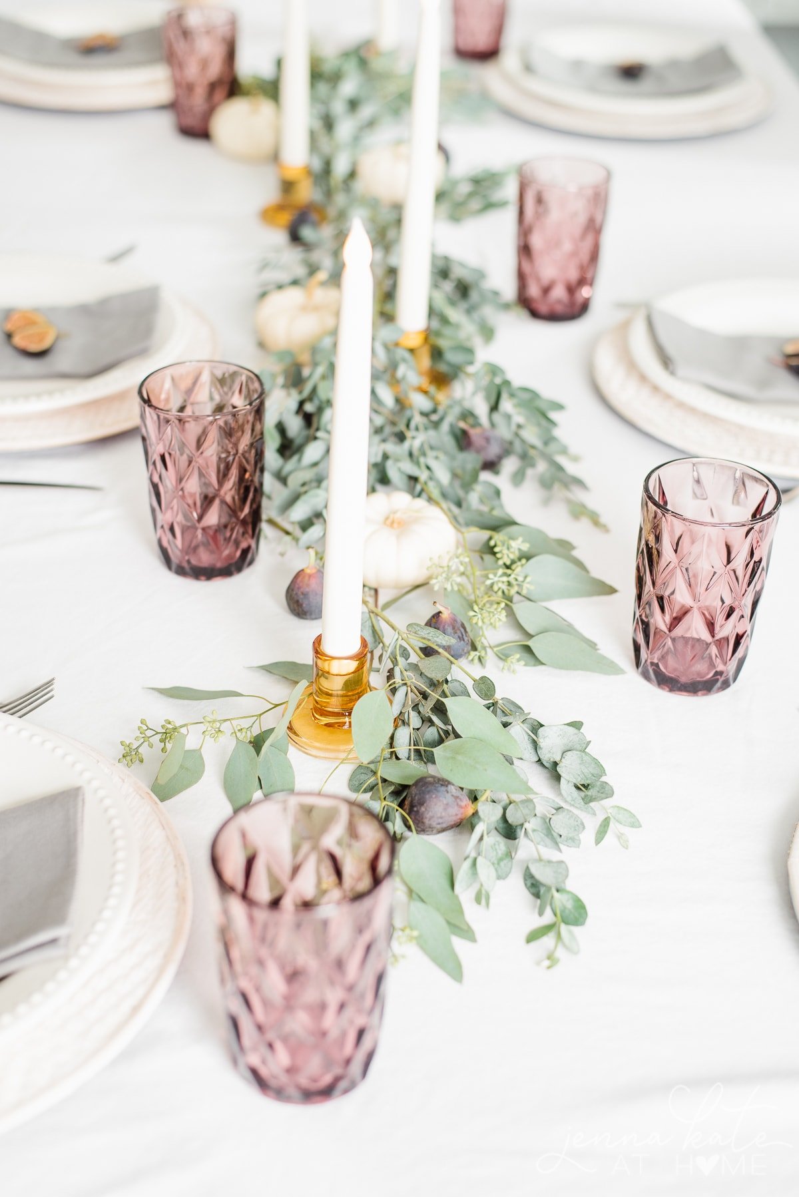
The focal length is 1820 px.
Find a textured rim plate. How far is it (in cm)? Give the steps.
Position in the image: (618, 122)
Edges: (487, 91), (760, 120)
Apparent span = sqrt((760 - 487)**2 + (120 - 91)**2) = 275 px
Physical span ~ 28.2 cm
Depth = focal length * physical span / apparent span = 1820 * 28.2 / 275 = 186.6 cm
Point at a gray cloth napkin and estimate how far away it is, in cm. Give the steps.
Position in the image: (638, 82)
Edges: (529, 68), (739, 76)
Apparent span = sqrt((739 - 529)**2 + (76 - 68)**2) = 210 px
Physical span ~ 22.2 cm
Depth = focal length * physical span / apparent span = 1820 * 22.2 / 210 = 192.4 cm
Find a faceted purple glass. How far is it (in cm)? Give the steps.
Position in the image: (304, 942)
Edges: (302, 793), (304, 1100)
Apparent span = sqrt((304 - 302)**2 + (1100 - 793)**2) = 307 px
Physical span ~ 15.3 cm
Depth = focal length * physical span / apparent span = 1820 * 15.3 / 307 = 90.7 cm
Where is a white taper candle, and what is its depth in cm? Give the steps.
Position in the image: (347, 454)
Edges: (340, 655), (358, 220)
Apparent span = sqrt((358 - 340)**2 + (655 - 220)**2) = 435 px
Physical span ~ 23.4 cm
Depth = focal length * physical span / apparent span = 1820 * 23.4 / 435 = 97.9 cm
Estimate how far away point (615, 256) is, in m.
1.604
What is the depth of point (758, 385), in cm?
132.3
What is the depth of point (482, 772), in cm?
100.6
